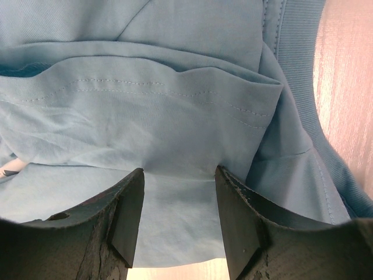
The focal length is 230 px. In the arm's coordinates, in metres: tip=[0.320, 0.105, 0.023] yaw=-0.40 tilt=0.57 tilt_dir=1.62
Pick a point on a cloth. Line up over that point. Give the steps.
Cloth: at (175, 116)
Going straight down, the gripper lands at: (180, 173)
Gap right in the picture: about -0.002 m
Gap up in the picture: about 0.038 m
Picture right, in the arm's axes = (cos(yaw), sin(yaw)) = (cos(-0.40), sin(-0.40)) = (0.921, -0.389)
Picture up, in the arm's axes = (-sin(yaw), cos(yaw)) = (0.389, 0.921)
Move = gap right * picture right + gap up * picture up = -0.002 * (0.921, -0.389) + 0.038 * (0.389, 0.921) = (0.013, 0.036) m
New position = tip + move = (0.320, 0.105) + (0.013, 0.036) = (0.333, 0.141) m
Distance to move = sqrt(0.013^2 + 0.036^2) = 0.038 m
Lined up to begin with (within 0.02 m)? 0.038 >= 0.02, so no
